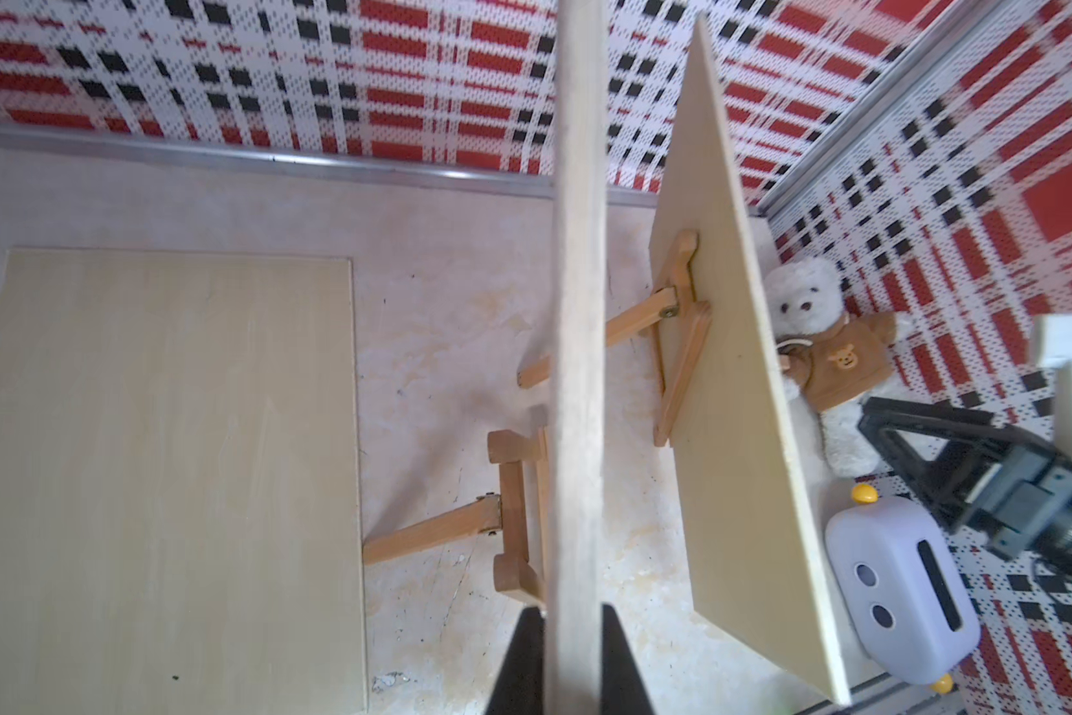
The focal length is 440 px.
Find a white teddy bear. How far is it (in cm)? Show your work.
Location: (836, 365)
Edge pixels: (829, 261), (873, 469)
Size in pixels = sqrt((873 - 829)^2 + (469 - 261)^2) = 213 px
True size: about 30.3 cm
Distance from the camera = focal length * true size / size in pixels = 440 * 30.3 / 213 = 62.6 cm
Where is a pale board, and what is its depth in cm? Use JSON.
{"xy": [150, 605], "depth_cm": 37.2}
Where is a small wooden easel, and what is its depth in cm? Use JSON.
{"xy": [672, 300], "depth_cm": 40.0}
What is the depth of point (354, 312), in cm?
51.3
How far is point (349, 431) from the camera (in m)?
0.467
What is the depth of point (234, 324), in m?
0.462
